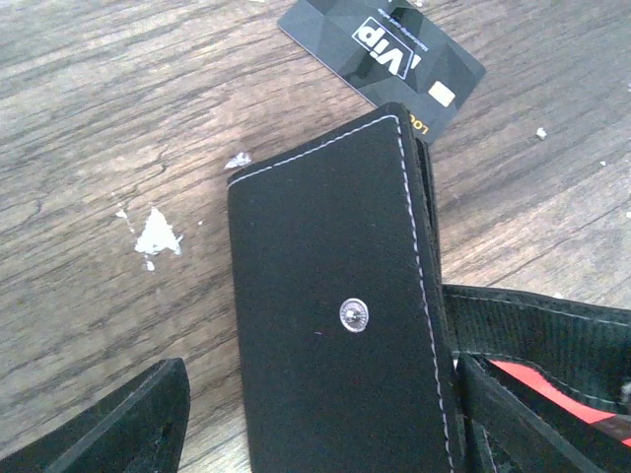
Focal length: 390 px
Does the dark grey VIP card at [380, 44] fail to be farther from the lens than the metal stud?
No

Scrolling through this picture from its upper end, which of the dark grey VIP card at [380, 44] or the metal stud do you come across first?
The dark grey VIP card

Assuming they are the same real size, which would fill less of this camera's frame, the dark grey VIP card at [380, 44] or the metal stud?
The dark grey VIP card

